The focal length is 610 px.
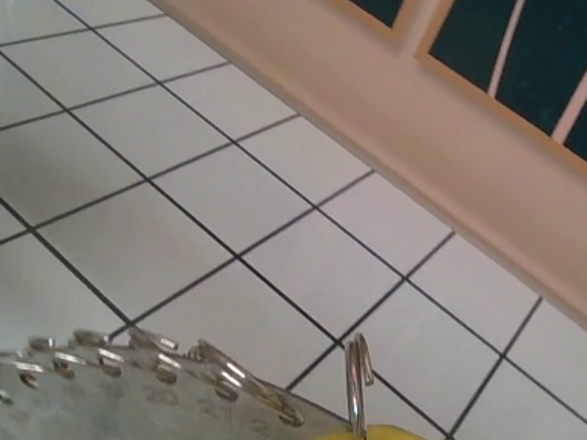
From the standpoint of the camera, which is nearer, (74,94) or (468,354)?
(468,354)

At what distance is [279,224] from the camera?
0.500 m

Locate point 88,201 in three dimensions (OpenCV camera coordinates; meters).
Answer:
(-0.149, -0.013, 0.458)

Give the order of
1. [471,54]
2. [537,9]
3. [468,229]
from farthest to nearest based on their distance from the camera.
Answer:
[468,229] → [471,54] → [537,9]

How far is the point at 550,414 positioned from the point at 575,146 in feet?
0.750

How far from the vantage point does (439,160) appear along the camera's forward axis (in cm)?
59.7

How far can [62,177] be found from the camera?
46.8 centimetres

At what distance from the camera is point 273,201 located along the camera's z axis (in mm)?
519

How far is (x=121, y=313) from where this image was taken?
1.297ft

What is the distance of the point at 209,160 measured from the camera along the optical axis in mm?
532

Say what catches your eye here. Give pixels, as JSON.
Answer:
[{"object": "flat grey metal keyring", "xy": [66, 407]}]

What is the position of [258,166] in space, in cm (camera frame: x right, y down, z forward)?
(-3.0, -4.7, 54.7)

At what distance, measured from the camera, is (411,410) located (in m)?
0.404

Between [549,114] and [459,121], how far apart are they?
86 millimetres

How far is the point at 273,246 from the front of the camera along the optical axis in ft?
1.575

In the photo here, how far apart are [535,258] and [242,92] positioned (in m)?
0.333

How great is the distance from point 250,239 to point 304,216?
2.36 inches

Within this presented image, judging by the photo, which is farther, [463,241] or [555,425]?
[463,241]
